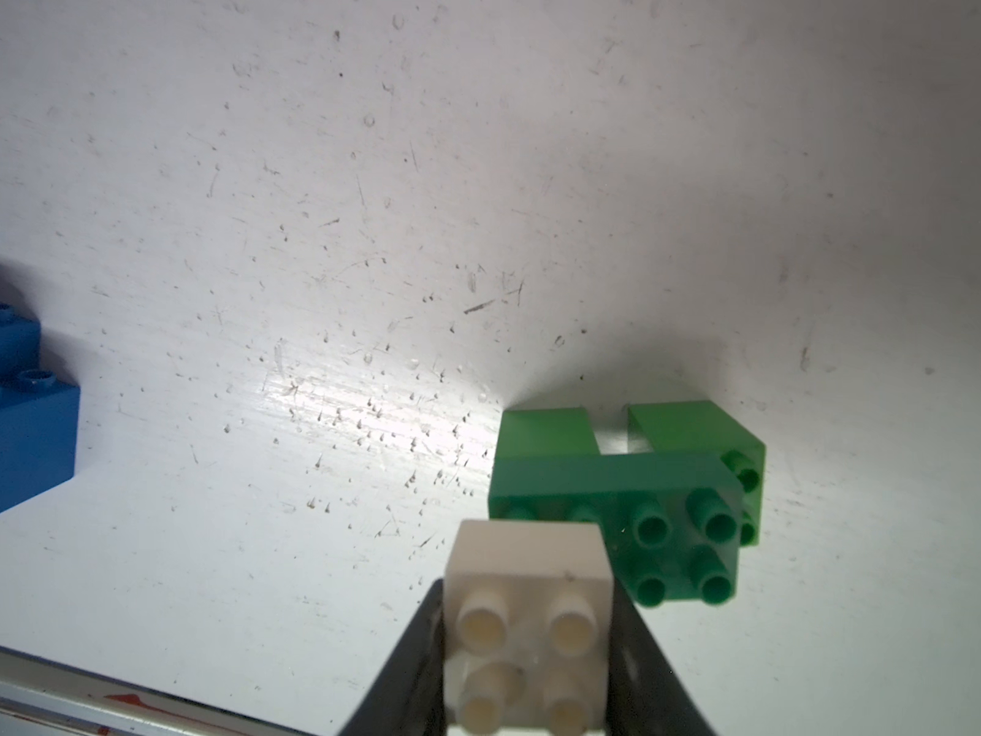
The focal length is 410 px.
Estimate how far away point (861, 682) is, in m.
0.185
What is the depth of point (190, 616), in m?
0.181
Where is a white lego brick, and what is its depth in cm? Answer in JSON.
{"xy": [526, 578], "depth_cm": 7.6}
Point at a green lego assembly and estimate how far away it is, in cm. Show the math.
Location: (666, 499)
Edges: (488, 507), (746, 502)
Span in the image = √((746 − 488)² + (507 − 502)²) = 258 px
Actual span ≈ 6.5 cm
Distance = focal length × actual span ÷ span in the image = 410 × 6.5 ÷ 258 = 10.3 cm
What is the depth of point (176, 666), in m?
0.187
